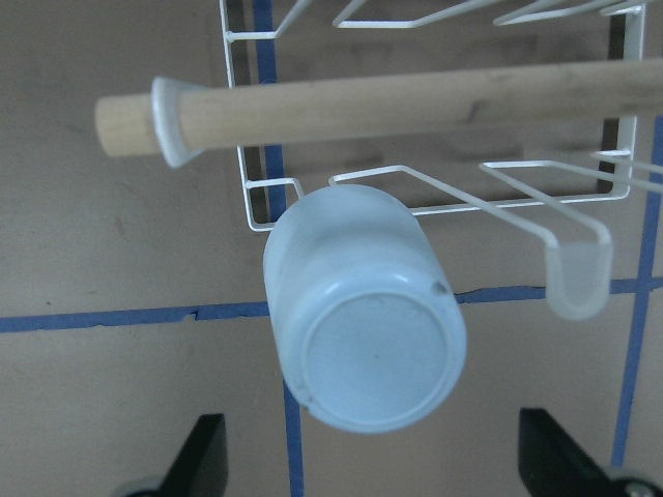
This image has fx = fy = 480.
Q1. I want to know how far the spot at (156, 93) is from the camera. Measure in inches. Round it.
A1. Roughly 4in

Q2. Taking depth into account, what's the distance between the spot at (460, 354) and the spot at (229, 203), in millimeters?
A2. Roughly 181mm

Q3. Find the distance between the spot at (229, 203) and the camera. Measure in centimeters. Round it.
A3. Roughly 29cm

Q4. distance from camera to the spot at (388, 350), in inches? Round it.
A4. Roughly 6in

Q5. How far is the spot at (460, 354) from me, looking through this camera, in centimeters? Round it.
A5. Roughly 15cm

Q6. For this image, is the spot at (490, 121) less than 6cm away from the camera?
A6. No

